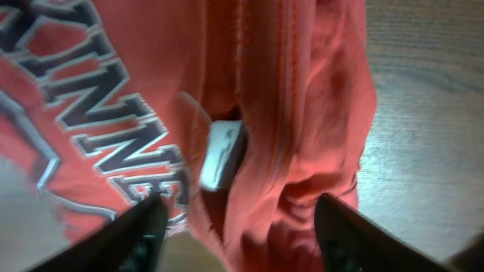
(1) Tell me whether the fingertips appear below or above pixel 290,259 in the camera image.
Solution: above
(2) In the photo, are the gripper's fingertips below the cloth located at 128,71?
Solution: yes
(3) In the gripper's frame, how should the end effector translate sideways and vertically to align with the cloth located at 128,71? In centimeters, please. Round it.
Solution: 4 to the left and 6 up
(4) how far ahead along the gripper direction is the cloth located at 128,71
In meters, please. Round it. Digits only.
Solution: 0.02
